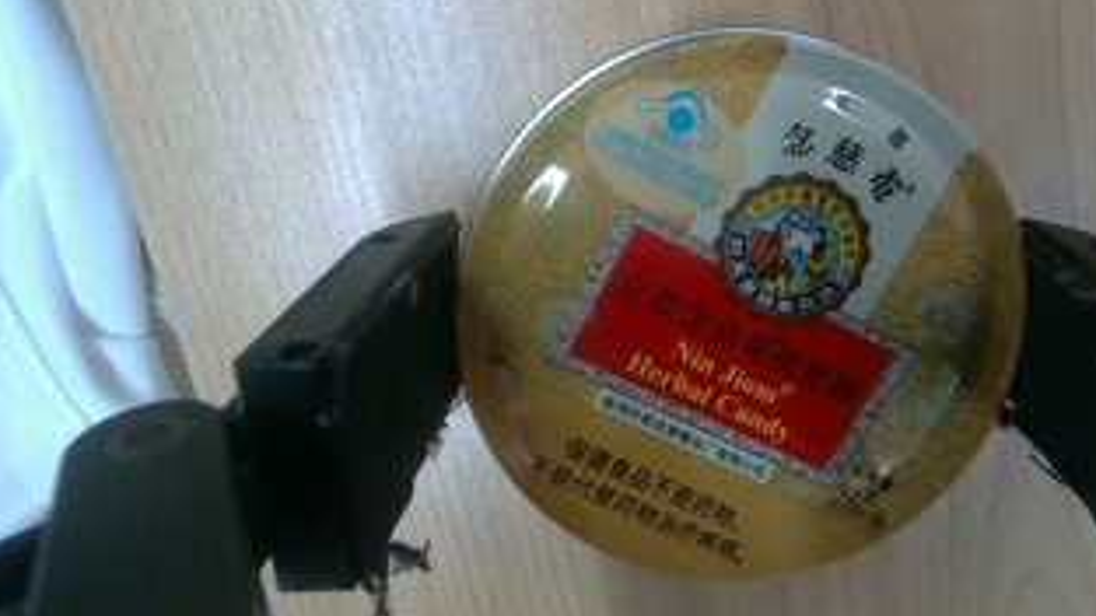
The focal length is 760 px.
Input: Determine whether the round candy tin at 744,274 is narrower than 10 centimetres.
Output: Yes
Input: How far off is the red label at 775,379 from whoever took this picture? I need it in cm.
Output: Roughly 8.5 centimetres.
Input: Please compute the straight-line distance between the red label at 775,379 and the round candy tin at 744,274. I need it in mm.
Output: Estimated: 13 millimetres.
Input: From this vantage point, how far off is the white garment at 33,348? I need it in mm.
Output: I'd say 162 millimetres.
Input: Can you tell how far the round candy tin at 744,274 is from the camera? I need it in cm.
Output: 8.2 centimetres from the camera.
